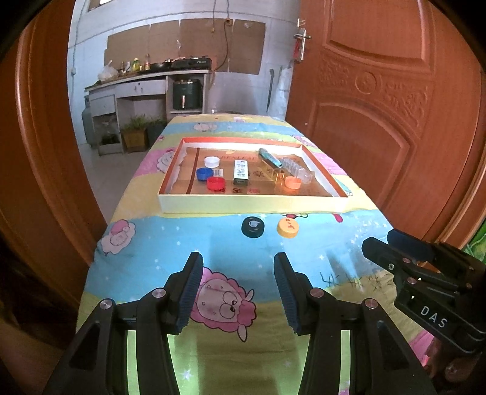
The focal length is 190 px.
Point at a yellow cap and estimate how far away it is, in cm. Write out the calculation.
Position in the image: (287, 227)
Edges: (277, 223), (297, 231)
Size in pixels = sqrt((297 - 277)^2 + (231 - 223)^2) = 22 px
True size ≈ 3.0 cm
Distance = focal length * true size / size in pixels = 190 * 3.0 / 22 = 25.9 cm
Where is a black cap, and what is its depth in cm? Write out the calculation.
Position in the image: (252, 226)
Edges: (241, 224), (264, 230)
Size in pixels = sqrt((264 - 241)^2 + (230 - 224)^2) = 24 px
True size ≈ 3.0 cm
Distance = focal length * true size / size in pixels = 190 * 3.0 / 24 = 23.8 cm
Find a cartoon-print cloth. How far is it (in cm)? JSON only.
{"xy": [182, 243], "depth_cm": 22.4}
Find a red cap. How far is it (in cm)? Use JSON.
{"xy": [216, 183], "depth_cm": 29.5}
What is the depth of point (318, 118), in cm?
70.8
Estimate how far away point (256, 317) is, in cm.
16.4
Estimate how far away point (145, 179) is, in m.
0.326
